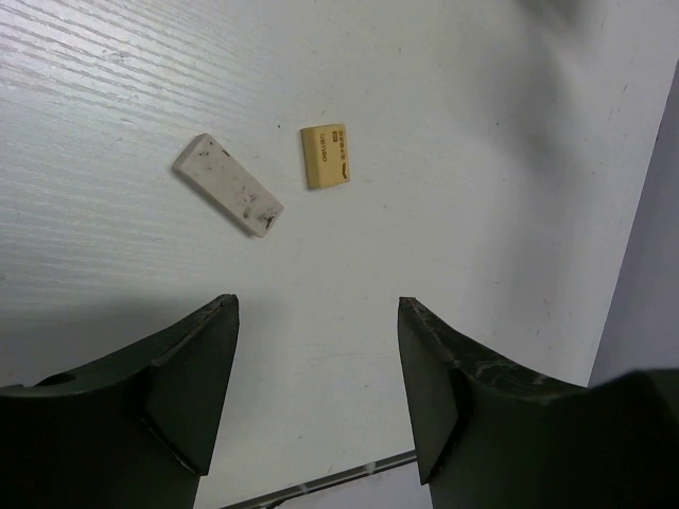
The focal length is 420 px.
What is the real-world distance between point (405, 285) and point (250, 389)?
0.440ft

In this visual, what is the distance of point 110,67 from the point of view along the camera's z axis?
0.164 meters

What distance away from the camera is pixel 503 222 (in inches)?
14.77

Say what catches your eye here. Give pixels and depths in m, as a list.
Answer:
- table (94,94): 0.163 m
- grey eraser (228,185): 0.194 m

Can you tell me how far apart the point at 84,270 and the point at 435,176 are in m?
0.231

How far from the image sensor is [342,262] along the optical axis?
0.864 ft

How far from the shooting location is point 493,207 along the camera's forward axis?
0.360 m

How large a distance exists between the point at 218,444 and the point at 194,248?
0.376 feet

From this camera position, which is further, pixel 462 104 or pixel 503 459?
pixel 462 104

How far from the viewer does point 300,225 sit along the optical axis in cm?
23.8

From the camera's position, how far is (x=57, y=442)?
5.4 centimetres

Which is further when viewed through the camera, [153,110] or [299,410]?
[299,410]

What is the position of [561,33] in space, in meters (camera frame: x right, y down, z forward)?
(0.208, -0.204, 0.372)

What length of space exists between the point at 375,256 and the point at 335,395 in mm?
99

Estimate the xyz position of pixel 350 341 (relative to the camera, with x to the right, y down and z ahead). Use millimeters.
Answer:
(13, 57, 283)

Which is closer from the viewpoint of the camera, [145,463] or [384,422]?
[145,463]

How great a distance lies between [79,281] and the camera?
0.173 m

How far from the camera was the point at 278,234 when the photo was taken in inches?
9.04
